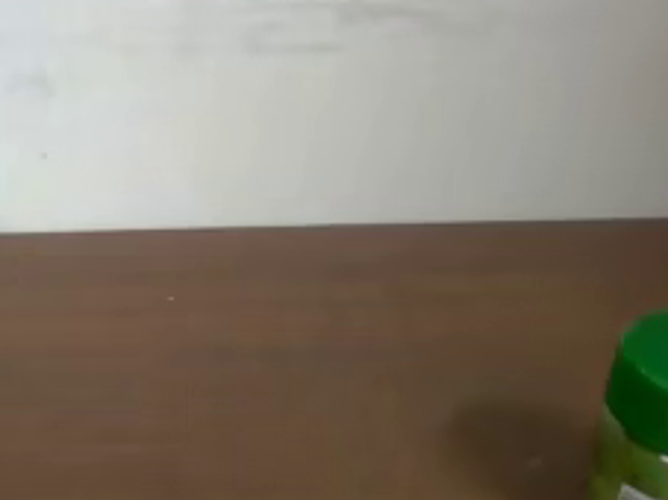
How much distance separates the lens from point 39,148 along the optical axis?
23.27 inches

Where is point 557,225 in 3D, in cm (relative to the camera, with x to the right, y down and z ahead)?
(13.9, -1.4, 66.0)

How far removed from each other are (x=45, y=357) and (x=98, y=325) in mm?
41

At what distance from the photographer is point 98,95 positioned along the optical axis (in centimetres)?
58.5

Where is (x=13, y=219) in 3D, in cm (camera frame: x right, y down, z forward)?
(-21.0, -2.2, 60.7)

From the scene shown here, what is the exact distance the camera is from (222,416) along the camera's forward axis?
0.434 meters

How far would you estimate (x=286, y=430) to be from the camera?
1.395 feet

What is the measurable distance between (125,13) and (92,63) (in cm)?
3.6

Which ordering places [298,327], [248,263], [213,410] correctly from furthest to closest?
[248,263] > [298,327] > [213,410]

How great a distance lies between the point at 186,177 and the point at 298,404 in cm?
22.0

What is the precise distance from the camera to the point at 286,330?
1.678 ft

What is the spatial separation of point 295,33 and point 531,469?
0.300 metres

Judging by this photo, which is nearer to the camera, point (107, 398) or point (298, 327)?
point (107, 398)

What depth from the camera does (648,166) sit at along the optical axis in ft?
2.167

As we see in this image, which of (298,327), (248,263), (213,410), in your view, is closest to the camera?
(213,410)

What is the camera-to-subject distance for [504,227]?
652 mm

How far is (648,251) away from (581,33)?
13.6 centimetres

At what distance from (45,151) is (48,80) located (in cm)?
4.5

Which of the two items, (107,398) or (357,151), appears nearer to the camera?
(107,398)

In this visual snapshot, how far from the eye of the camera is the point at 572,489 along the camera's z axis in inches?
15.90

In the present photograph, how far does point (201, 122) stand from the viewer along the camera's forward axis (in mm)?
601

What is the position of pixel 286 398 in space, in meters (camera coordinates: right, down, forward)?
(-0.023, 0.070, 0.451)
